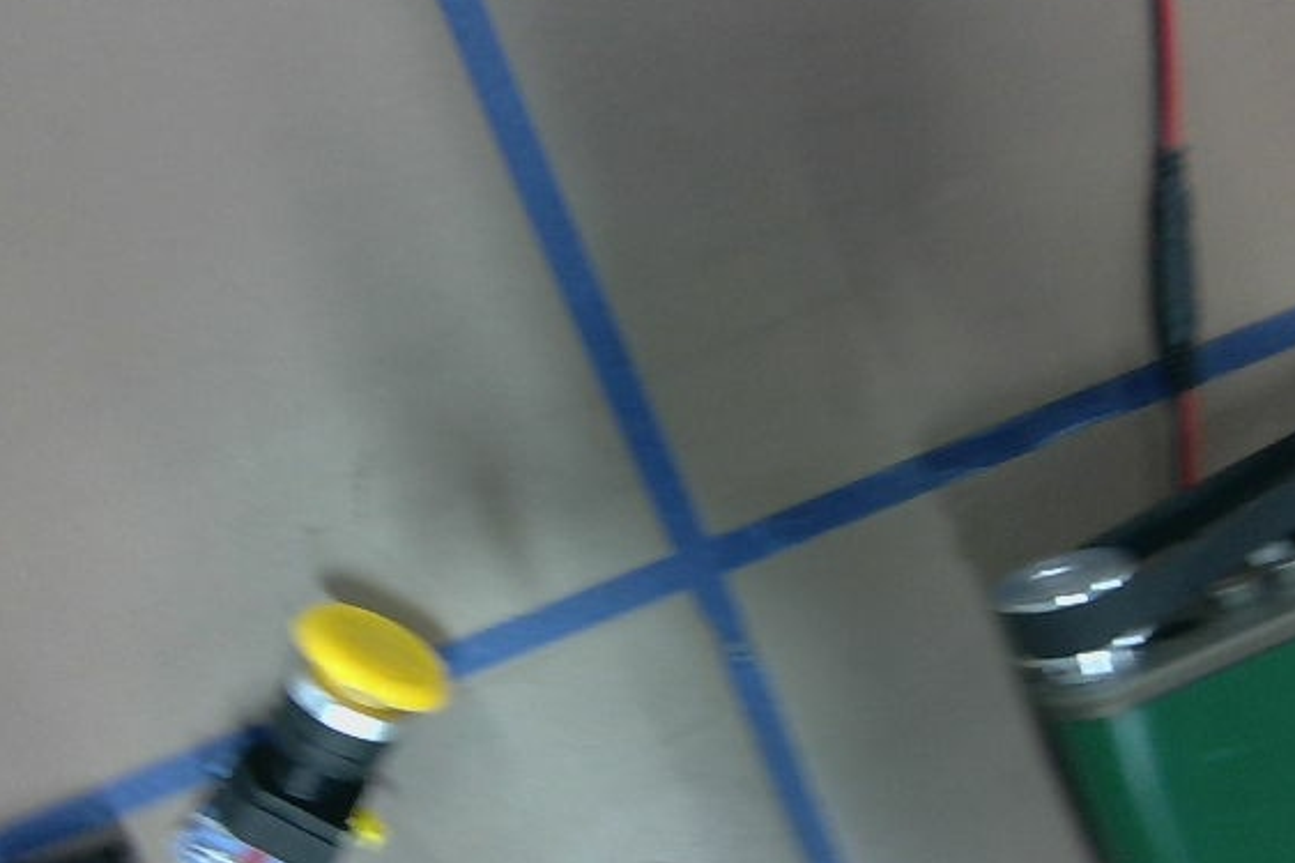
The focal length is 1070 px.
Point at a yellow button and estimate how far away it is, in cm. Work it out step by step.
Location: (366, 657)
Edges: (295, 630), (447, 696)
Size in pixels = sqrt((447 - 295)**2 + (696 - 630)**2) = 166 px
Actual size ~ 4.0 cm
Distance from the camera = focal length * actual size / size in pixels = 1070 * 4.0 / 166 = 25.8 cm
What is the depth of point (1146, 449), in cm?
28.1
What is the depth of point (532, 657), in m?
0.279
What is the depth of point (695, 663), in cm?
28.2
